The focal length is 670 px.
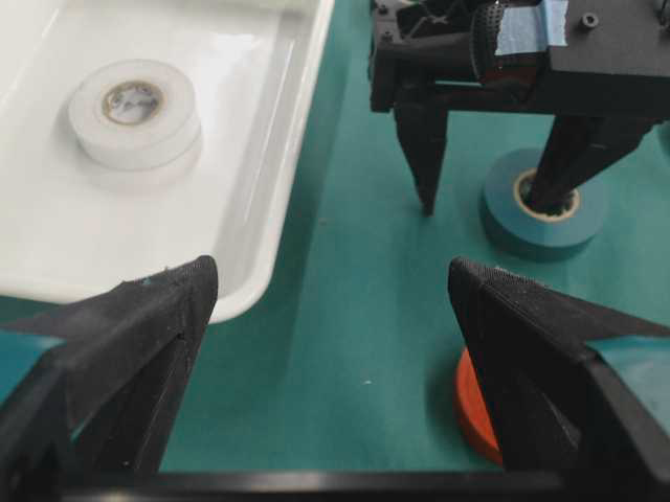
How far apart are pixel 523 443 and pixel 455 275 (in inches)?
1.81

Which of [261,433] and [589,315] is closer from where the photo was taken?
[589,315]

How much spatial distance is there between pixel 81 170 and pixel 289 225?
133 mm

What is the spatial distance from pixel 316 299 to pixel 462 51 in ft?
0.508

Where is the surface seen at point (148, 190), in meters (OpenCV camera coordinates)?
(-0.106, -0.033, 0.399)

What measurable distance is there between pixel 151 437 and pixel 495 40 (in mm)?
189

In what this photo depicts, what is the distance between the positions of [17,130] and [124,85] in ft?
0.245

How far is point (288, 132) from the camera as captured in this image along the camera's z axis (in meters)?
0.373

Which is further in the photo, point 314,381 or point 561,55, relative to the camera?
point 314,381

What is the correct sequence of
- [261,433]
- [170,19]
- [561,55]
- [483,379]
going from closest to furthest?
[483,379] → [561,55] → [261,433] → [170,19]

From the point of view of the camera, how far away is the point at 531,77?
24.9cm

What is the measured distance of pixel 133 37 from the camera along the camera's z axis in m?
0.469

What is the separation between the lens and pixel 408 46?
0.285 meters

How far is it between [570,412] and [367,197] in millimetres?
307

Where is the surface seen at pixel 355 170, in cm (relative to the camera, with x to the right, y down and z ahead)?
(1.9, -4.7, 41.4)

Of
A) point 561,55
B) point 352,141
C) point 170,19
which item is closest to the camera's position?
point 561,55

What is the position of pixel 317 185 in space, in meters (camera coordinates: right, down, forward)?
(-0.004, -0.037, 0.407)

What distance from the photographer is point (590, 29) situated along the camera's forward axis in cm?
24.0

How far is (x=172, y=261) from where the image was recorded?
0.375m

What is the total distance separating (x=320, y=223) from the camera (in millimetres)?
393

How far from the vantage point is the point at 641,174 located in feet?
1.372

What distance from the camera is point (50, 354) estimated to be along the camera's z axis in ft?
0.314

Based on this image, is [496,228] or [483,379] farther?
[496,228]
